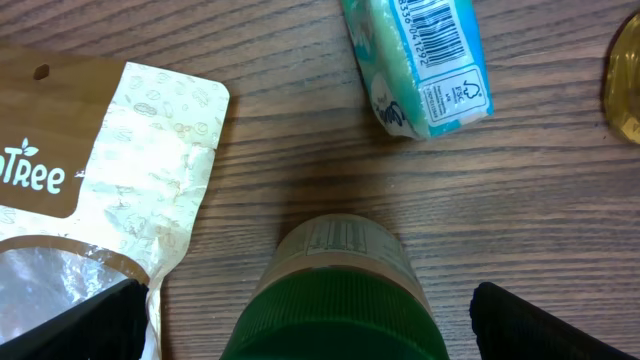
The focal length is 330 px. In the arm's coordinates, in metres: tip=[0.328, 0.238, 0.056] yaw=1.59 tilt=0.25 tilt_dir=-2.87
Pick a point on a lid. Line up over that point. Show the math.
Lid: at (334, 313)
Going straight down, the gripper lands at: (316, 296)
Error right in the image ≈ 0.005 m
Error up in the image ≈ 0.007 m (measured parallel to the ground, though from here the point appears below the landing spot)
Image right, in the arm's axes = (cos(yaw), sin(yaw)) = (cos(1.59), sin(1.59)) = (-0.019, 1.000)
Image up, in the arm's axes = (-sin(yaw), cos(yaw)) = (-1.000, -0.019)
Move = error right × image right + error up × image up = 0.005 × (-0.019, 1.000) + 0.007 × (-1.000, -0.019) = (-0.007, 0.005) m
Target = tip + move = (0.328, 0.238) + (-0.007, 0.005) = (0.321, 0.243) m
Distance to move = √((-0.007)² + 0.005²) = 0.009 m
Lined up before moving (within 0.02 m)? 0.009 < 0.02, so yes
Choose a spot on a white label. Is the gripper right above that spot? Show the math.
White label: at (454, 93)
Going straight down, the gripper lands at: (316, 296)
Error right in the image ≈ 0.038 m
Error up in the image ≈ 0.058 m
Image right, in the arm's axes = (cos(yaw), sin(yaw)) = (cos(1.59), sin(1.59)) = (-0.019, 1.000)
Image up, in the arm's axes = (-sin(yaw), cos(yaw)) = (-1.000, -0.019)
Move = error right × image right + error up × image up = 0.038 × (-0.019, 1.000) + 0.058 × (-1.000, -0.019) = (-0.059, 0.037) m
Target = tip + move = (0.328, 0.238) + (-0.059, 0.037) = (0.269, 0.275) m
Distance to move = √((-0.059)² + 0.037²) = 0.070 m
Lined up (within 0.02 m)? 0.070 ≥ 0.02, so no
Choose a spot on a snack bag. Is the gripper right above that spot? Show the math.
Snack bag: at (112, 121)
Going straight down, the gripper lands at: (316, 296)
Error right in the image ≈ -0.084 m
Error up in the image ≈ 0.051 m
Image right, in the arm's axes = (cos(yaw), sin(yaw)) = (cos(1.59), sin(1.59)) = (-0.019, 1.000)
Image up, in the arm's axes = (-sin(yaw), cos(yaw)) = (-1.000, -0.019)
Move = error right × image right + error up × image up = -0.084 × (-0.019, 1.000) + 0.051 × (-1.000, -0.019) = (-0.049, -0.085) m
Target = tip + move = (0.328, 0.238) + (-0.049, -0.085) = (0.279, 0.153) m
Distance to move = √((-0.049)² + (-0.085)²) = 0.098 m
Lined up (within 0.02 m)? 0.098 ≥ 0.02, so no
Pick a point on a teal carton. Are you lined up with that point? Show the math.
Teal carton: at (414, 35)
Going straight down, the gripper lands at: (316, 296)
Error right in the image ≈ 0.026 m
Error up in the image ≈ 0.075 m
Image right, in the arm's axes = (cos(yaw), sin(yaw)) = (cos(1.59), sin(1.59)) = (-0.019, 1.000)
Image up, in the arm's axes = (-sin(yaw), cos(yaw)) = (-1.000, -0.019)
Move = error right × image right + error up × image up = 0.026 × (-0.019, 1.000) + 0.075 × (-1.000, -0.019) = (-0.075, 0.025) m
Target = tip + move = (0.328, 0.238) + (-0.075, 0.025) = (0.253, 0.263) m
Distance to move = √((-0.075)² + 0.025²) = 0.079 m
Lined up (within 0.02 m)? 0.079 ≥ 0.02, so no
